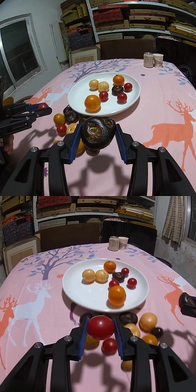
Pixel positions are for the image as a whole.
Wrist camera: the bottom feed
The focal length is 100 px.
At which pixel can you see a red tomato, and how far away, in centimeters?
(100, 329), 9.9 centimeters

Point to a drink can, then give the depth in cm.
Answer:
(114, 243), 54.8 cm

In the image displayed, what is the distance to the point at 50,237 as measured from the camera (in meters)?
1.072

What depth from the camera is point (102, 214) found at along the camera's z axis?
108.9cm

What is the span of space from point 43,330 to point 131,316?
0.640 feet

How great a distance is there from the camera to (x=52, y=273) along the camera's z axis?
360 mm

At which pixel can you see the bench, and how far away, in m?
(37, 279), 0.332 m

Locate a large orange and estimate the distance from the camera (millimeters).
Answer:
(117, 295), 216 millimeters

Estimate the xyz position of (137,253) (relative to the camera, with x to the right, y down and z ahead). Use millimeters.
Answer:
(254, -269, 577)

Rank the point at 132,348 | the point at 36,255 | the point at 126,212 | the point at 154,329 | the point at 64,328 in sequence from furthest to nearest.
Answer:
the point at 126,212, the point at 36,255, the point at 64,328, the point at 154,329, the point at 132,348

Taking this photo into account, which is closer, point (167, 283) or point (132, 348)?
point (132, 348)

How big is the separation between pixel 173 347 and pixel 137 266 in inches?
14.55

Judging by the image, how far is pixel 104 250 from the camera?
57.5 cm

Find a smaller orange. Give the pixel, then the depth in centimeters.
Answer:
(110,266), 33.9 centimeters

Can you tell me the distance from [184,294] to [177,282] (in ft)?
1.010

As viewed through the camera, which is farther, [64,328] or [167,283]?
[167,283]

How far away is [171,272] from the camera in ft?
1.321

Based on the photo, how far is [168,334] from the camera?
182 mm

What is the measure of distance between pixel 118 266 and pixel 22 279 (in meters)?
0.399

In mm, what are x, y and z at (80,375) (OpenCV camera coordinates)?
(-31, 140, 127)

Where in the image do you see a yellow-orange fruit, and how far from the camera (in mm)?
(148, 321), 188 mm

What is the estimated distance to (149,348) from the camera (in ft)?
0.218

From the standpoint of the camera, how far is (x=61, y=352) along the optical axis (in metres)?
0.061
